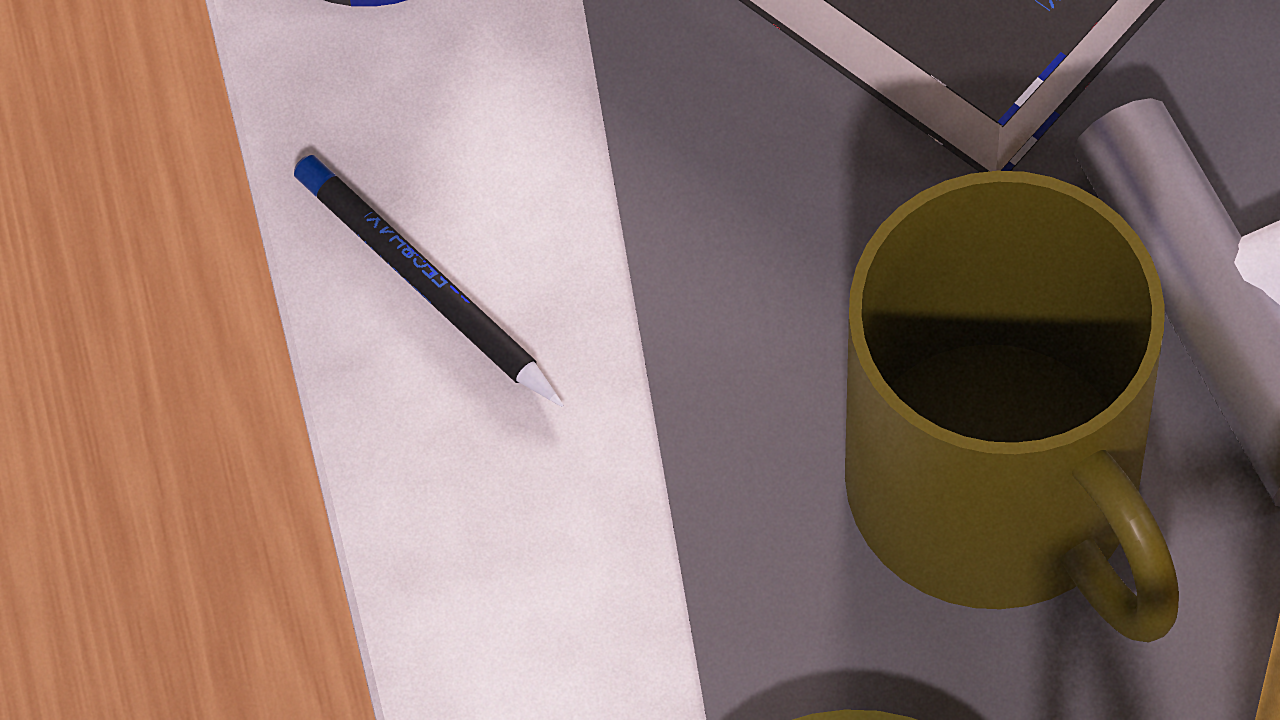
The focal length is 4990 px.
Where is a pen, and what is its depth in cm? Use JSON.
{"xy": [423, 276], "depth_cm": 129.6}
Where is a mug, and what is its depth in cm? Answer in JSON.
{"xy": [1012, 360], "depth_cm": 128.4}
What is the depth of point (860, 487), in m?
1.25
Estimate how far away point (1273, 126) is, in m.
1.31
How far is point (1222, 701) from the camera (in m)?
1.25
